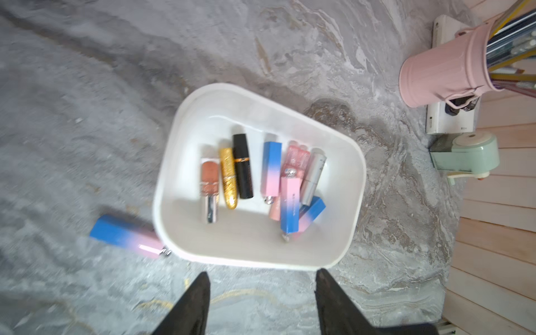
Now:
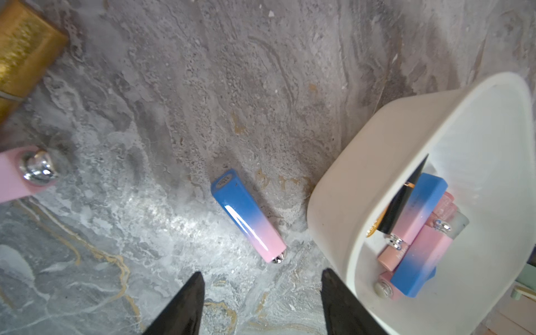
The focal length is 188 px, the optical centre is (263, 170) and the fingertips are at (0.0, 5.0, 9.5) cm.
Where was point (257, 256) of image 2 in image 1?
[160, 259]
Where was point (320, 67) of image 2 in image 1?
[131, 126]
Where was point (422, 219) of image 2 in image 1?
[276, 174]
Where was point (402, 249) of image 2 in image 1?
[277, 202]
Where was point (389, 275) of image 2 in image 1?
[279, 224]
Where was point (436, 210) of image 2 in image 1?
[289, 161]
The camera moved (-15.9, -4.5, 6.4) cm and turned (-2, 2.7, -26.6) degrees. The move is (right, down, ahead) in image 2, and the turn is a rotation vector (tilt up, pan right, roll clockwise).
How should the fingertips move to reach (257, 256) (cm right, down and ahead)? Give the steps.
In image 1: (160, 259)
Lens distortion: small
Without the rotation = (160, 259) rotated by (2, -2.7, 26.6) degrees = (121, 196)
Disparity in x = 121 - 257 = -136 px
Pixels from centre = 121 - 263 = -142 px
Depth = (focal length * move right - pixels from centre * move ahead) / disparity = (188 * (-15.9) - (-142) * 6.4) / (-136) = (-2989.2 - (-908.8)) / (-136) = -2080.4 / (-136) = 15.3 cm
Right of the camera: about -0.4 cm
Down from the camera: about 6.6 cm
From the fingertips = (right, down, depth) - fingertips = (-0.4, 6.6, 15.3) - (0.0, 5.0, 9.5) = (-0.4, 1.6, 5.8) cm
Would closing now pinch that exact spot? no
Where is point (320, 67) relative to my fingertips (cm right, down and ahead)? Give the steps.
In image 1: (131, 126)
Lens distortion: small
Without the rotation = (131, 126) rotated by (2, -2.7, 26.6) degrees = (153, 58)
Disparity in x = 153 - 320 = -167 px
Pixels from centre = 153 - 263 = -110 px
Depth = (focal length * move right - pixels from centre * move ahead) / disparity = (188 * (-15.9) - (-110) * 6.4) / (-167) = (-2989.2 - (-704)) / (-167) = -2285.2 / (-167) = 13.7 cm
Right of the camera: about 4.2 cm
Down from the camera: about -7.1 cm
From the fingertips = (right, down, depth) - fingertips = (4.2, -7.1, 13.7) - (0.0, 5.0, 9.5) = (4.2, -12.1, 4.2) cm
Would closing now pinch that exact spot? no
